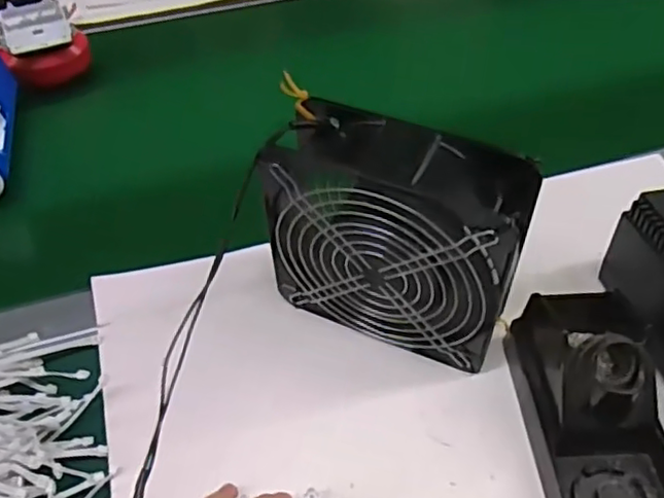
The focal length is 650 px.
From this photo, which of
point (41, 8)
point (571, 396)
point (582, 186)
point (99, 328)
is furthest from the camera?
point (41, 8)

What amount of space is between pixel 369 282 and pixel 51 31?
0.452 metres

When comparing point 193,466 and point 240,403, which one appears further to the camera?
point 240,403

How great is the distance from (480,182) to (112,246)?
0.412 metres

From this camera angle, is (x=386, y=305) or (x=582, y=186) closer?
(x=386, y=305)

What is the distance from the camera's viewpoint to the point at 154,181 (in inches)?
26.02

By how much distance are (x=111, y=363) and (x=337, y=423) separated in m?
0.157

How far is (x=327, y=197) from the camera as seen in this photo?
14.33 inches

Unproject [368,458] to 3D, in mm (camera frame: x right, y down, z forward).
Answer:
(22, 126, 392)

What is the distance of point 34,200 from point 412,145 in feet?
1.234

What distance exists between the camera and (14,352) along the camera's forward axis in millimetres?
436

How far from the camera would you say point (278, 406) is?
0.419m

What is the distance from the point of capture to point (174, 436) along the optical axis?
0.387m

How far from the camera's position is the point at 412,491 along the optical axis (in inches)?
14.87

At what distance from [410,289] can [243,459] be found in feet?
0.465

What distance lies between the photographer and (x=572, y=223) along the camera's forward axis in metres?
0.539

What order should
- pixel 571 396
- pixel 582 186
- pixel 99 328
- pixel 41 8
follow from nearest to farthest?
1. pixel 571 396
2. pixel 99 328
3. pixel 582 186
4. pixel 41 8

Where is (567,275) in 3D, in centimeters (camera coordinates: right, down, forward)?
(17.4, 2.0, 48.6)

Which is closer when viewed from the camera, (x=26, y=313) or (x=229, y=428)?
(x=229, y=428)

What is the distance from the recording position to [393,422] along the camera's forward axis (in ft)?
1.350

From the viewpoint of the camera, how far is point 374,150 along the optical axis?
1.164ft

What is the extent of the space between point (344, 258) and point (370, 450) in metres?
0.118

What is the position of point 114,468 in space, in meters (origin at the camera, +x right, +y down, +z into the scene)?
(-0.127, 0.129, 0.380)
